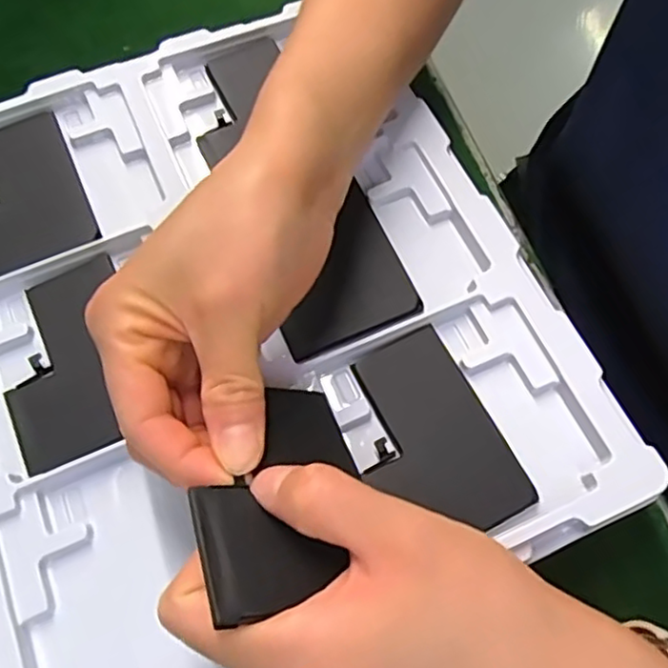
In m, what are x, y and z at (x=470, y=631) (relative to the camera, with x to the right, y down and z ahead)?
(0.037, 0.080, 0.178)

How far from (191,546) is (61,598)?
54 mm

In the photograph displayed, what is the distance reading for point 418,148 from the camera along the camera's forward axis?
34.0cm

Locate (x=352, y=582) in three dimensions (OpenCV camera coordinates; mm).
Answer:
(5, 71, 187)

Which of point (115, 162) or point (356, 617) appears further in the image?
point (115, 162)

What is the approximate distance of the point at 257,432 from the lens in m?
0.220

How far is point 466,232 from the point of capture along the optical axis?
12.91 inches

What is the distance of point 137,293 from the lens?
223mm

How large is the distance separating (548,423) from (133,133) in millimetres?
252

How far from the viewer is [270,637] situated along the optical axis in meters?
0.178

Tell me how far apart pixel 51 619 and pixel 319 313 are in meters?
0.170

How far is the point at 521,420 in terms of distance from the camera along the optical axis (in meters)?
0.294

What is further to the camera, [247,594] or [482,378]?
[482,378]

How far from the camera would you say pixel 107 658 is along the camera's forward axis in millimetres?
251

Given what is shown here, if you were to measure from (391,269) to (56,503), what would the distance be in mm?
182

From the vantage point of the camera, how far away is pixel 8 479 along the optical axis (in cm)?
27.1

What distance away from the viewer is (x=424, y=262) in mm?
326

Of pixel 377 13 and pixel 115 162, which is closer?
pixel 377 13

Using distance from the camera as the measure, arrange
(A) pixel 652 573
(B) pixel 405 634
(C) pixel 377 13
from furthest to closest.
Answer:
1. (A) pixel 652 573
2. (C) pixel 377 13
3. (B) pixel 405 634

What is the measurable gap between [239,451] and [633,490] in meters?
0.163

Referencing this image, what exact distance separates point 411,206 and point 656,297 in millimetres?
125

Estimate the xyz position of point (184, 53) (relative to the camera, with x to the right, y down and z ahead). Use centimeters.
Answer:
(-8.4, -15.7, 36.1)

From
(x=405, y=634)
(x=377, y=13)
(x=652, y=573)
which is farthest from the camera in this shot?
(x=652, y=573)
